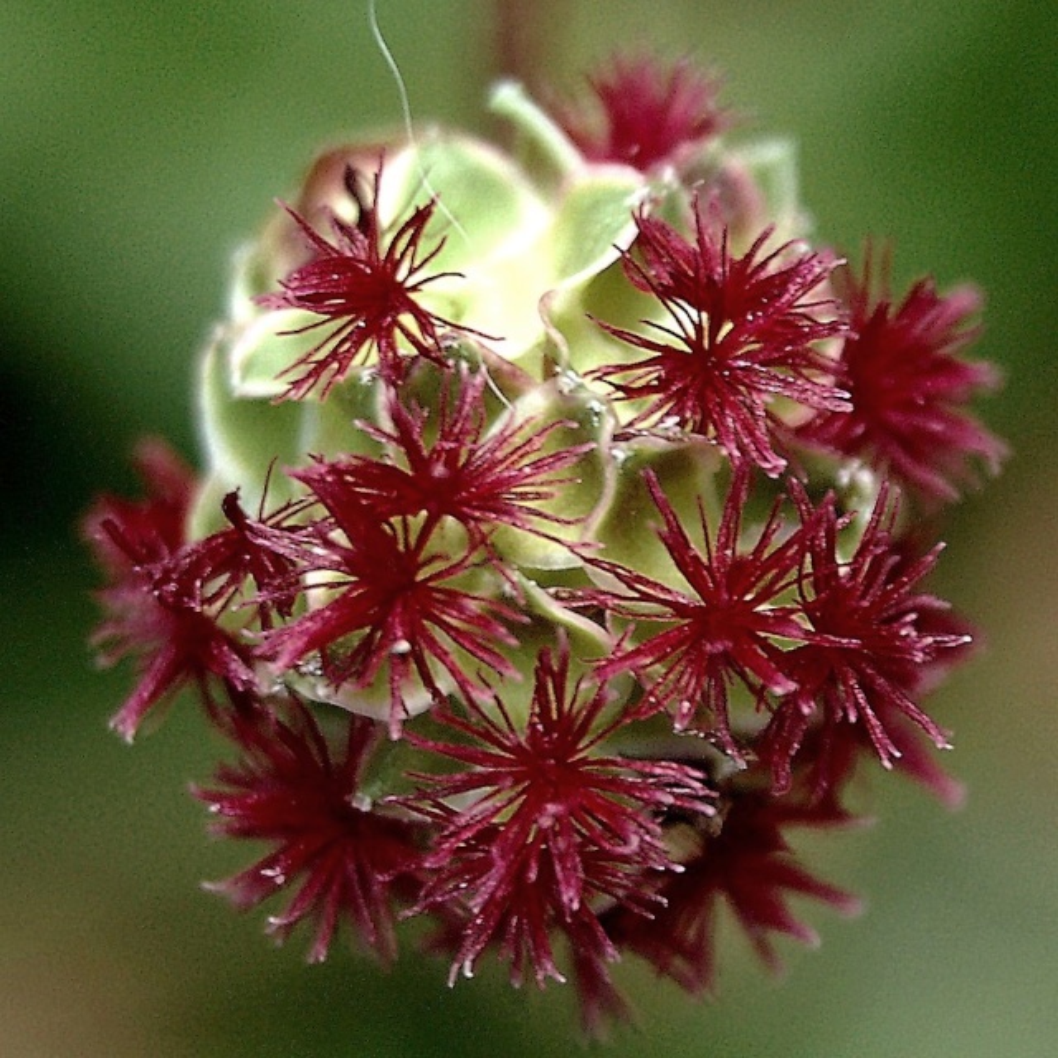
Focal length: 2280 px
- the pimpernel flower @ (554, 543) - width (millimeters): 12
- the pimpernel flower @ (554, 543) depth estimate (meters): 0.030
